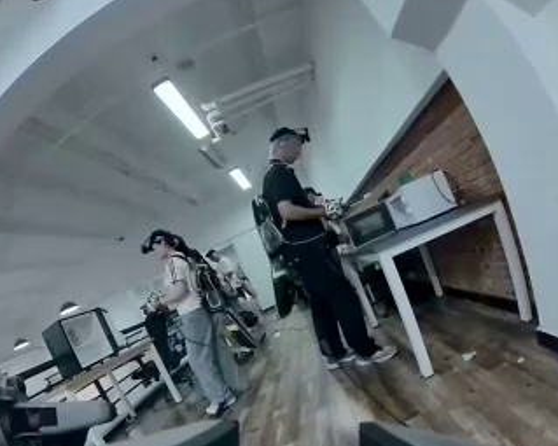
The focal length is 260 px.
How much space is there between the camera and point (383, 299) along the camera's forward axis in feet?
8.831

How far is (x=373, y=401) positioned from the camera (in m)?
1.123

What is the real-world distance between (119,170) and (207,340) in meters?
3.390

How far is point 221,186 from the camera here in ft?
20.257

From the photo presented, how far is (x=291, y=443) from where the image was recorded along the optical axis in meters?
1.042

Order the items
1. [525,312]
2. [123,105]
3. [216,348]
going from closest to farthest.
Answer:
[525,312]
[216,348]
[123,105]

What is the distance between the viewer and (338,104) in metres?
2.809

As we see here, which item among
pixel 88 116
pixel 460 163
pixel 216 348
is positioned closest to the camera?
pixel 460 163

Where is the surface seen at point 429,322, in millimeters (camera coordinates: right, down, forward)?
(1204, 748, 1781)

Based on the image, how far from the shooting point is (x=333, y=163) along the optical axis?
3983 millimetres

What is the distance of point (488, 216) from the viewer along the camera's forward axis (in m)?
1.360

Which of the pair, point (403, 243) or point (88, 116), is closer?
point (403, 243)

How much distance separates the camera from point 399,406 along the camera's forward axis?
3.207 feet

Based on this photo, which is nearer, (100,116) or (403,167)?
(403,167)

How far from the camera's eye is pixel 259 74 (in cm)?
342.6

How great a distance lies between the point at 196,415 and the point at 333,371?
4.199ft

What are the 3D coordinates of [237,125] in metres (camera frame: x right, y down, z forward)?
(-0.643, -1.520, 4.087)

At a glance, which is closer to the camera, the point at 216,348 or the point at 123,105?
the point at 216,348

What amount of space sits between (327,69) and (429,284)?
2.535m

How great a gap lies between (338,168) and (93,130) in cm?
329.4

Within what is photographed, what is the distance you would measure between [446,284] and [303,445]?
1938 mm

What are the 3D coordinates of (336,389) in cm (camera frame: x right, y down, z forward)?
(37.0, 105.2, 142.3)

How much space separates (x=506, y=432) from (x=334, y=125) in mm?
3285
